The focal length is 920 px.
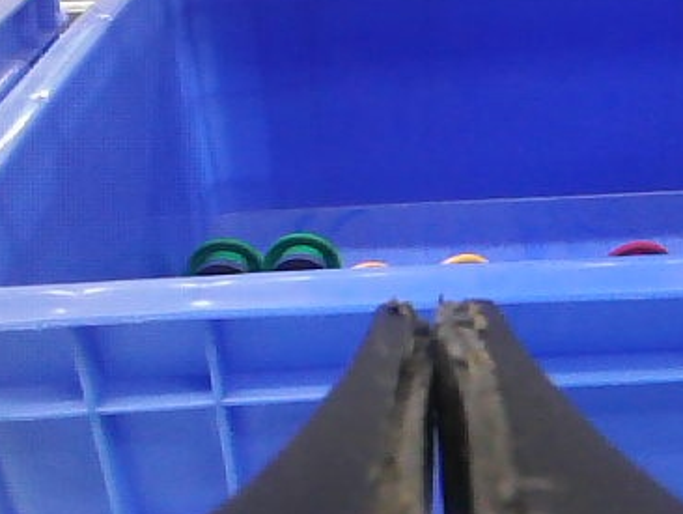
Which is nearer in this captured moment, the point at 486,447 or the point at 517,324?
the point at 486,447

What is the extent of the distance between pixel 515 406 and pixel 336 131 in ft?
1.451

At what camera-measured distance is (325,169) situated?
0.533 m

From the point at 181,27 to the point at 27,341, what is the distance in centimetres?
29.1

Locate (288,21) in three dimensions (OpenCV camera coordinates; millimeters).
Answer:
(-29, -125, 485)

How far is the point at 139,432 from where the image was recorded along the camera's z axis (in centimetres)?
23.2

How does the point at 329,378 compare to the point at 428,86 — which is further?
the point at 428,86

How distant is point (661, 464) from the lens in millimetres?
237

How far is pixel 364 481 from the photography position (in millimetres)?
75

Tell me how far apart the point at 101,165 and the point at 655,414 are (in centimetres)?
22.4

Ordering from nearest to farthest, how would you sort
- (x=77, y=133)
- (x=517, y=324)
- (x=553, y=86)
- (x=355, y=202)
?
(x=517, y=324) → (x=77, y=133) → (x=553, y=86) → (x=355, y=202)

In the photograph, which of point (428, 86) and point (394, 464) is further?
point (428, 86)

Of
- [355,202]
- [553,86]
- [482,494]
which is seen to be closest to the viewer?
[482,494]

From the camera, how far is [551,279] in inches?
8.08

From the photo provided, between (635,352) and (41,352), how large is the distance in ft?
0.448

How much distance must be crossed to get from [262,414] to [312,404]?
1.2cm

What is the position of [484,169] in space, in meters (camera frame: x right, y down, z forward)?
(0.083, -0.051, 0.531)

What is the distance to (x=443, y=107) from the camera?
51.0 cm

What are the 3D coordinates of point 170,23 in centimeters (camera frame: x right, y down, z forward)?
(-8.6, -11.8, 46.5)

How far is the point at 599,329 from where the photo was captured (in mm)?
213

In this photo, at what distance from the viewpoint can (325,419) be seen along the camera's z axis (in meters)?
0.086

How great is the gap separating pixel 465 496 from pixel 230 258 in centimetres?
36.9

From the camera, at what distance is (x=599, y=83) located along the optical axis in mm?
499
